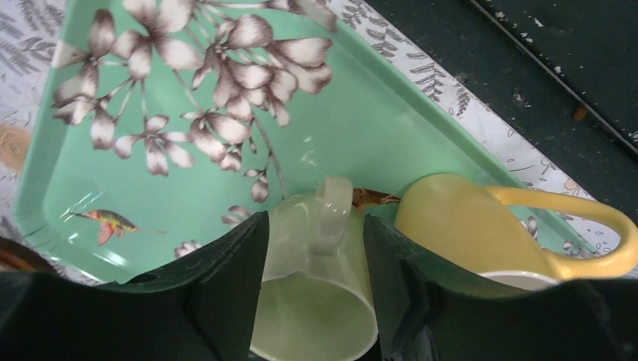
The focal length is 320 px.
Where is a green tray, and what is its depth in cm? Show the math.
Position in the image: (214, 165)
Opposite edges: (33, 141), (475, 141)
Size in pixels = 475 - 33 = 442 px
True size: about 29.7 cm
Depth = focal length * true size / size in pixels = 320 * 29.7 / 442 = 21.5 cm
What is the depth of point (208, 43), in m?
0.19
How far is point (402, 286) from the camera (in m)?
0.09
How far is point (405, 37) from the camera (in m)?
0.18
